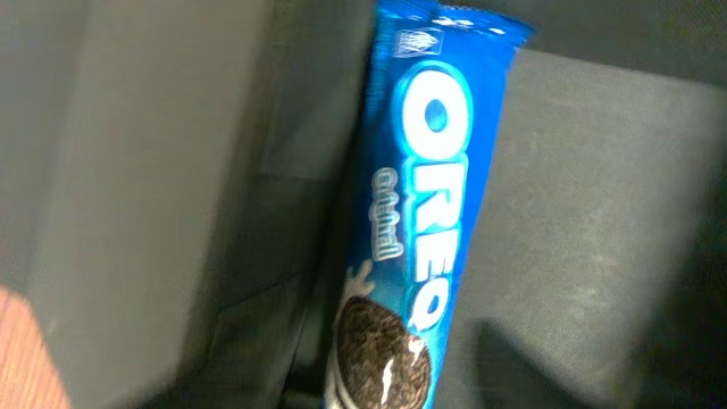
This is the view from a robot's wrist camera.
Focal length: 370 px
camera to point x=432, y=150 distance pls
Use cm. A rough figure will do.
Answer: 13cm
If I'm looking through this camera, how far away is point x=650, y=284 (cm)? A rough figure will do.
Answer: 15cm
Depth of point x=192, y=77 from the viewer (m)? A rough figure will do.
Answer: 0.19m
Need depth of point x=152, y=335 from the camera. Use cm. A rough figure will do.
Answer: 20cm
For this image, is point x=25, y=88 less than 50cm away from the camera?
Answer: Yep
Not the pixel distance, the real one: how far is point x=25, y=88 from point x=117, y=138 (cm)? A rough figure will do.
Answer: 7cm
